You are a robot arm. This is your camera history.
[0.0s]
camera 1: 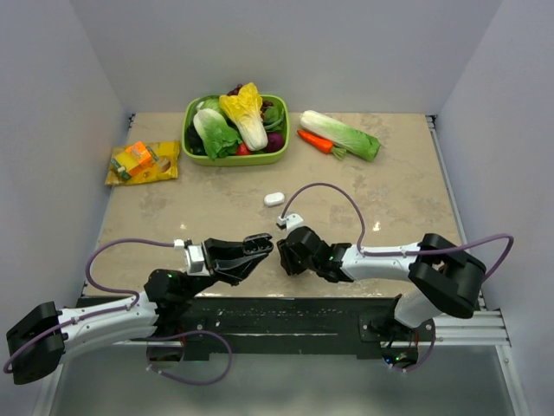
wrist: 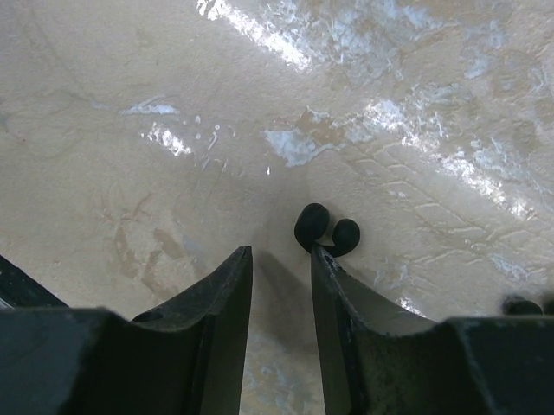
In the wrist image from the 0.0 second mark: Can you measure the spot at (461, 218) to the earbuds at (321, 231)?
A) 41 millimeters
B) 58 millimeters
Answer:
B
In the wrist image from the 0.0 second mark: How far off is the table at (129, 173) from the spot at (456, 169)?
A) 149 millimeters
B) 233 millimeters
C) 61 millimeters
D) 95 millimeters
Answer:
A
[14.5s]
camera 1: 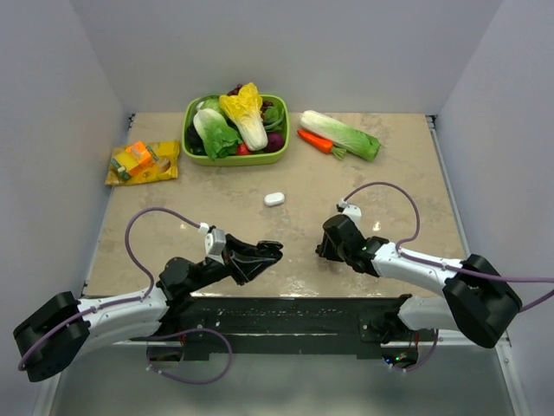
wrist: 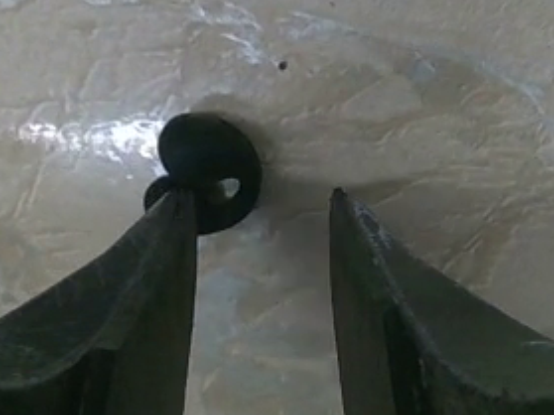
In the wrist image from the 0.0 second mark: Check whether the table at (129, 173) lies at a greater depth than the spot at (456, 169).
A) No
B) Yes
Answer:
B
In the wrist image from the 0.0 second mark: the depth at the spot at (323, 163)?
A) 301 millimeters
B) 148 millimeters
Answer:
B
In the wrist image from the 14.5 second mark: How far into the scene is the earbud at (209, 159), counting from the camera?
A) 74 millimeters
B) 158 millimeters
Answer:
B
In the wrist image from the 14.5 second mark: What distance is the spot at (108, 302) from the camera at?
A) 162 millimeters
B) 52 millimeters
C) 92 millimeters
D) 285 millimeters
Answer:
C
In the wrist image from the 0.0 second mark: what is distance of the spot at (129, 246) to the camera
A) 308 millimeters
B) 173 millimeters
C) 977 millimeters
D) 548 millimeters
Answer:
B
